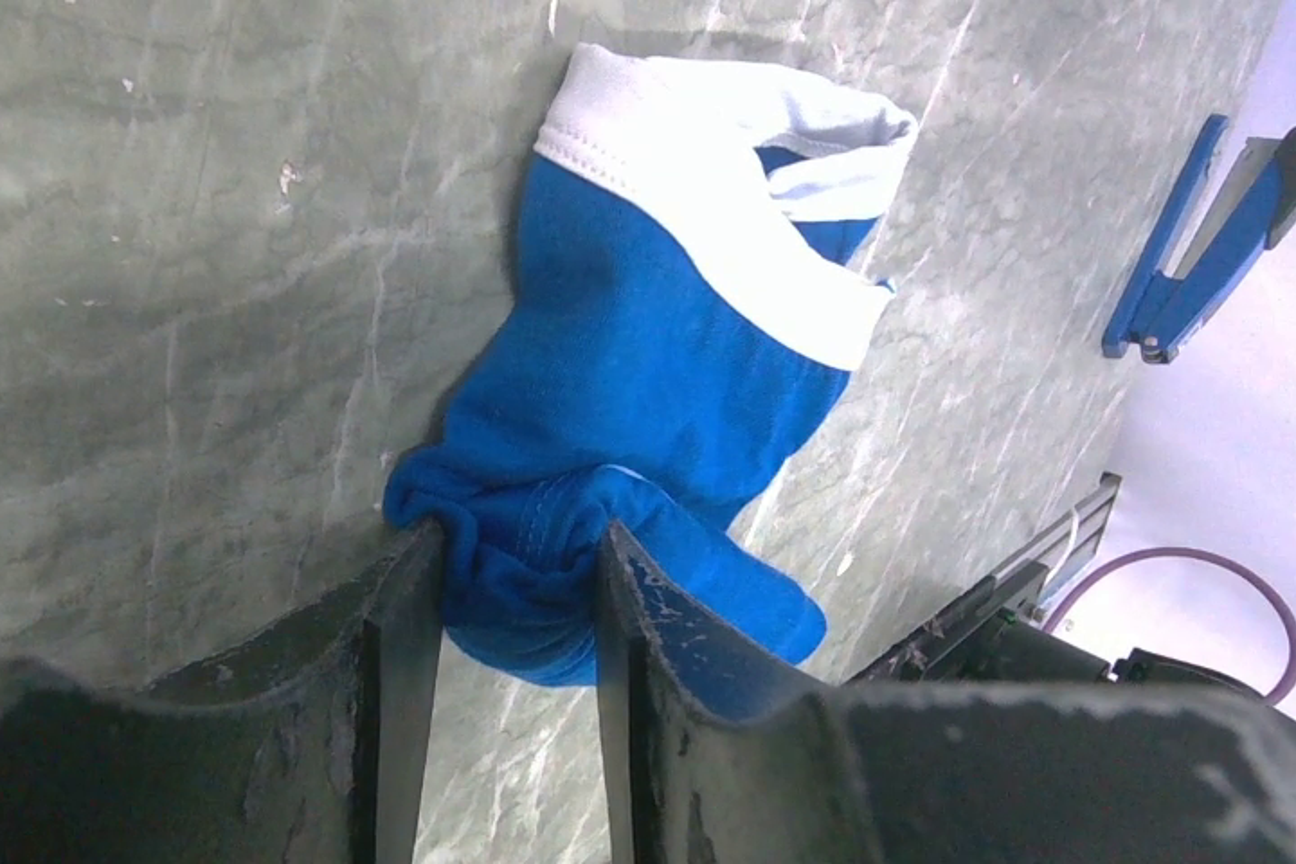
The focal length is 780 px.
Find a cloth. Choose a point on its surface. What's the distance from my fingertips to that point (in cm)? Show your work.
Where the fingertips would meet: pixel (516, 528), depth: about 14.9 cm
Cloth: pixel (659, 377), depth: about 14.8 cm
Ahead = object depth - fingertip depth = 14.8 - 14.9 = -0.1 cm
Right of the fingertips: about 2.7 cm
Down from the fingertips: about -2.9 cm
Distance = sqrt(ahead^2 + right^2 + down^2) = sqrt((-0.1)^2 + 2.7^2 + (-2.9)^2) = 4.0 cm
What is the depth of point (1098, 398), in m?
0.50
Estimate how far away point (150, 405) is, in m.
0.11
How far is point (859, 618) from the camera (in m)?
0.34
